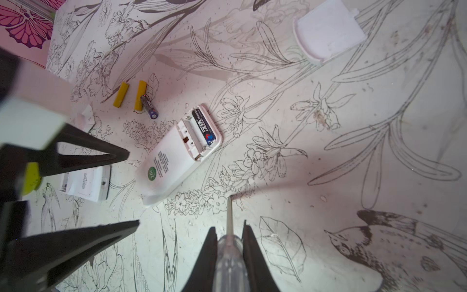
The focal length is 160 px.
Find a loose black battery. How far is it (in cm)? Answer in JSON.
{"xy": [149, 107], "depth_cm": 23.8}
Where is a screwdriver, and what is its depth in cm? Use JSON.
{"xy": [228, 242], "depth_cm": 7.9}
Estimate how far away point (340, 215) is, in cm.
12.1
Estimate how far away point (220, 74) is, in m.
0.19
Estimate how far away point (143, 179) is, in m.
0.20
